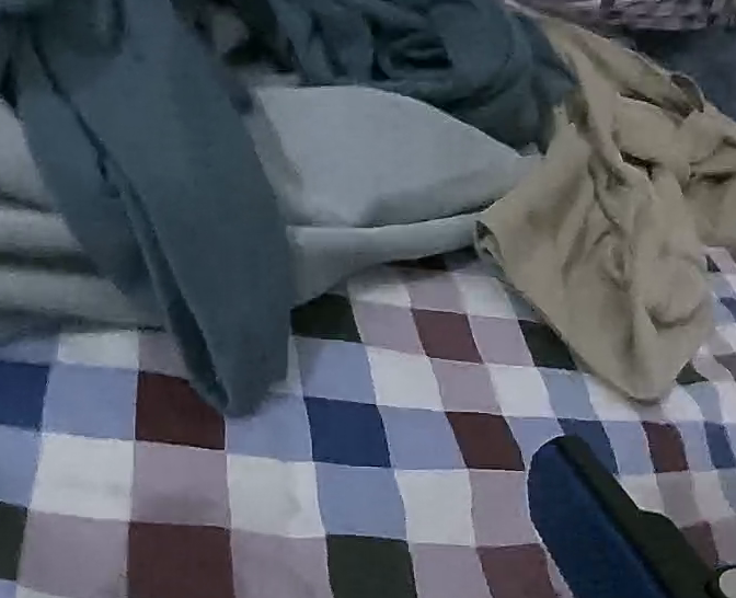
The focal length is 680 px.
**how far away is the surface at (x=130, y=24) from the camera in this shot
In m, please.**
0.227 metres

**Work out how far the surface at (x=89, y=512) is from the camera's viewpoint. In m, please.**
0.154 metres

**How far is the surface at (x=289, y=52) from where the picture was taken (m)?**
0.304 metres

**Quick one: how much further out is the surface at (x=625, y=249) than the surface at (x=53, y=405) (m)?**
0.169 metres

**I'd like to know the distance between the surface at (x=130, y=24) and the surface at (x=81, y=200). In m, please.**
0.085 metres

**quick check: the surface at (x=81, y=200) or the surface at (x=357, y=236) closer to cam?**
the surface at (x=81, y=200)

